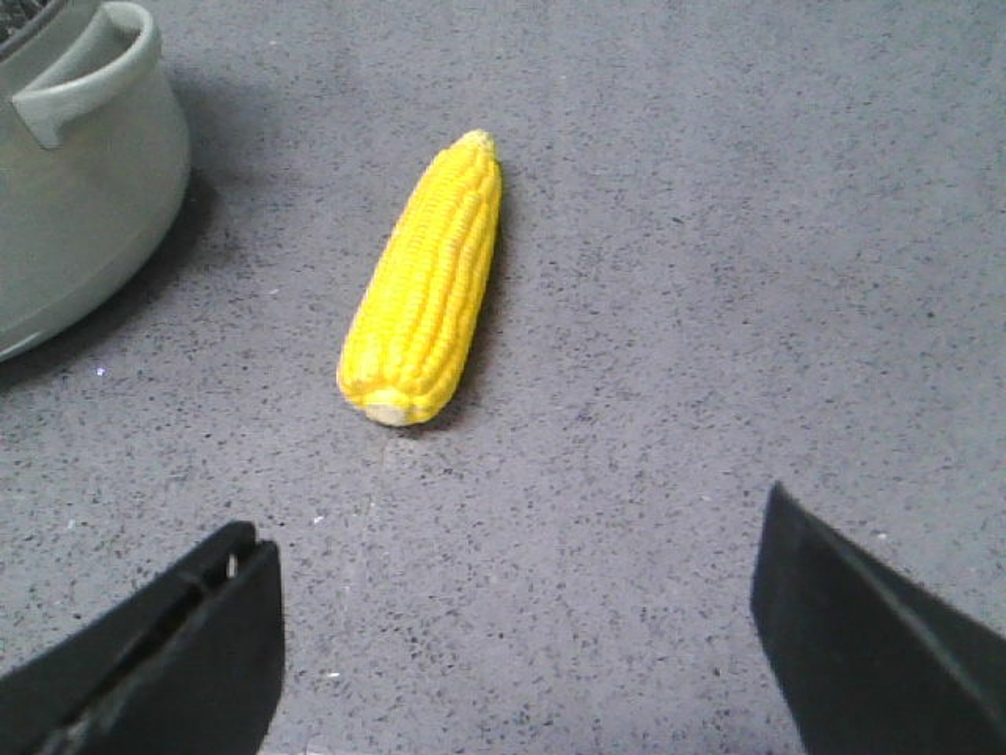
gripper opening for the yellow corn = 0.049 m
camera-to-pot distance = 0.330 m
